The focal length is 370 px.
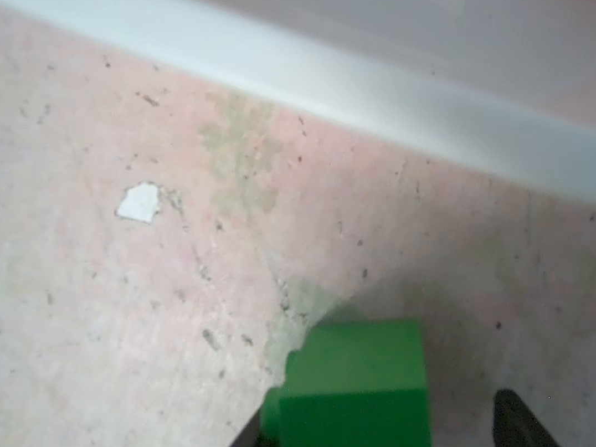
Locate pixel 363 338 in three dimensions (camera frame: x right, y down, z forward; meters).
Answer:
(0.016, 0.026, 0.092)

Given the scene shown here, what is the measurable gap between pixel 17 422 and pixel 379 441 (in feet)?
0.359

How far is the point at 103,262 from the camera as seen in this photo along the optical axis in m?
0.117

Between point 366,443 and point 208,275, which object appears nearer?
point 366,443

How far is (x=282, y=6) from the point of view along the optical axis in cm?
9.1

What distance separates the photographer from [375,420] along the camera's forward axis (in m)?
0.072

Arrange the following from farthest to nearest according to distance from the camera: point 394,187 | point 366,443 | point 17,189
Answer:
point 17,189
point 394,187
point 366,443

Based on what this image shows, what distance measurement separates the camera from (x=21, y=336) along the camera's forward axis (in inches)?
4.96

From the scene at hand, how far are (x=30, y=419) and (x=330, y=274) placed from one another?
94mm

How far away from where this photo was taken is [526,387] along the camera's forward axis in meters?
0.092

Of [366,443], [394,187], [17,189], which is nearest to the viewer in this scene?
[366,443]

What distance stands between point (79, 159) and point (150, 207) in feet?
0.073

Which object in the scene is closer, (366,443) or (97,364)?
(366,443)

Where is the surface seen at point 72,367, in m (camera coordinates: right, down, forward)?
(-0.060, 0.036, 0.124)

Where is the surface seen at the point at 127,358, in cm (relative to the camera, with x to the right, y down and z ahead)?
(-4.4, 3.4, 11.9)

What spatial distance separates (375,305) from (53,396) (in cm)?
9.4

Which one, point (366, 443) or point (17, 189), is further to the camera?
point (17, 189)

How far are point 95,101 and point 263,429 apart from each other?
8.7cm

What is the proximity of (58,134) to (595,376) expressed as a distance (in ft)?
0.506

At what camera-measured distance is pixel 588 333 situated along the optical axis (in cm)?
8.6

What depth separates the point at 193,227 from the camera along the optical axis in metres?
0.109

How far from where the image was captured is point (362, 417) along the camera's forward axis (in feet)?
0.238

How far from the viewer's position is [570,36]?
0.074m
